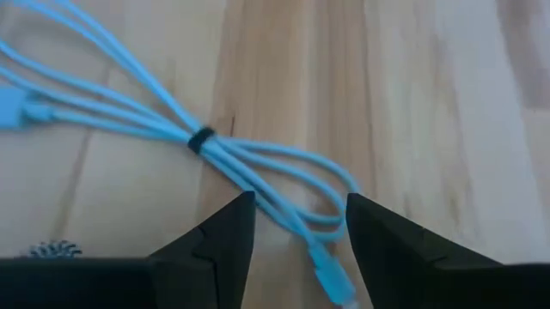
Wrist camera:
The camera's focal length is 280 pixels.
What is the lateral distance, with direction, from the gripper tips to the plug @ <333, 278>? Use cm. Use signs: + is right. +1.2
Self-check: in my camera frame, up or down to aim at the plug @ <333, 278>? down
